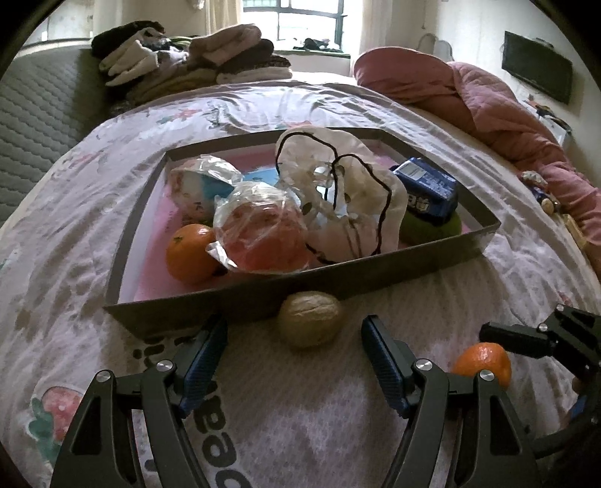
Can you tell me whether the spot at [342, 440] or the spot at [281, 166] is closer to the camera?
The spot at [342, 440].

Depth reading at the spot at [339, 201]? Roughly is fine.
6 inches.

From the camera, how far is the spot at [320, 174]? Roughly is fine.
6 inches.

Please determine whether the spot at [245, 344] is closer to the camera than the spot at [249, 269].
Nope.

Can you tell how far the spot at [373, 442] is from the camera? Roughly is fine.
3 inches.

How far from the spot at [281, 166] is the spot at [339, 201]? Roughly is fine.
2 inches.

